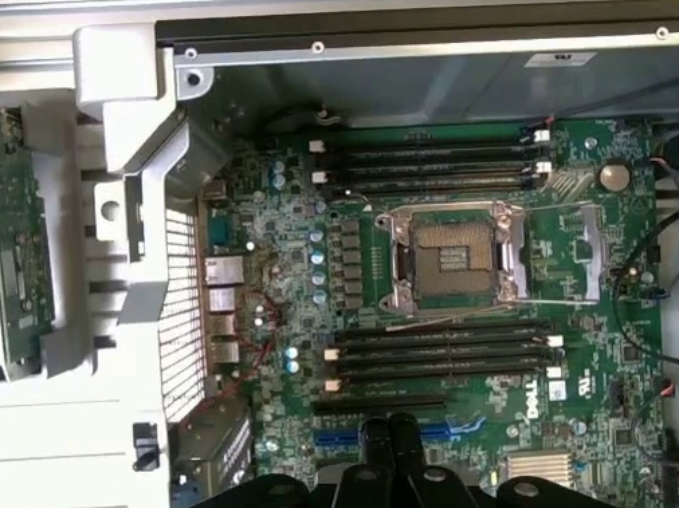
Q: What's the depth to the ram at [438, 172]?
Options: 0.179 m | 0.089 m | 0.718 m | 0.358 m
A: 0.358 m
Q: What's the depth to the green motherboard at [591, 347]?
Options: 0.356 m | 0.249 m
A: 0.356 m
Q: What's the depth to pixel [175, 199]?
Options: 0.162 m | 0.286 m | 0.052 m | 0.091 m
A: 0.286 m
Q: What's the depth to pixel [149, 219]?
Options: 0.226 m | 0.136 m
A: 0.226 m
